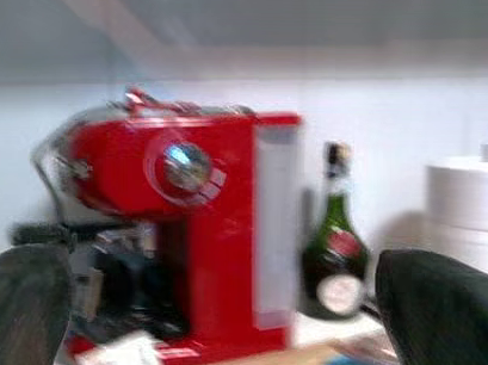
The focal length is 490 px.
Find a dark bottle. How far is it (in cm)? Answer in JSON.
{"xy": [334, 258], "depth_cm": 64.9}
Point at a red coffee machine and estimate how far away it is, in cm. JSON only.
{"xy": [204, 174], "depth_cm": 48.7}
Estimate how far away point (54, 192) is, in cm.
59.9
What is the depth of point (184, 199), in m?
0.489
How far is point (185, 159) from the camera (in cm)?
47.9
